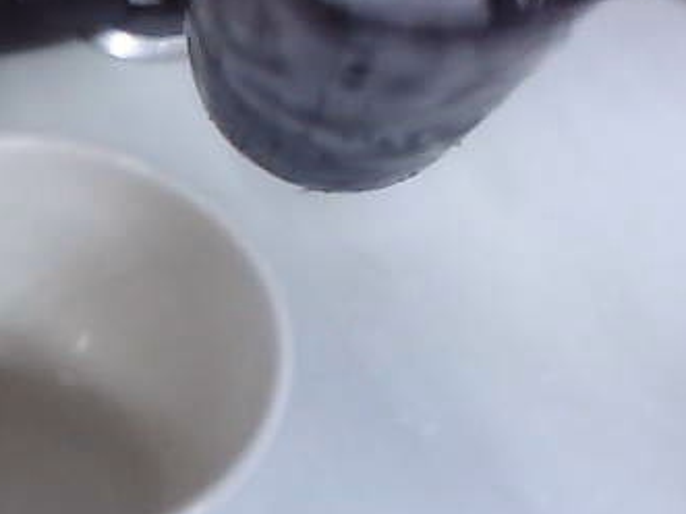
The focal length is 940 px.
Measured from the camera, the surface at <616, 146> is 44 centimetres away.
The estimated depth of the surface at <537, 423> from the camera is 33 centimetres.
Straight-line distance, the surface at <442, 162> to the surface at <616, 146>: 9 centimetres.
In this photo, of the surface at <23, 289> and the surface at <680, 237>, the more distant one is the surface at <680, 237>.
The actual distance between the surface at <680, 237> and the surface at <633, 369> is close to 8 centimetres.
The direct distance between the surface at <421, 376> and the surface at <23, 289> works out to 16 centimetres.
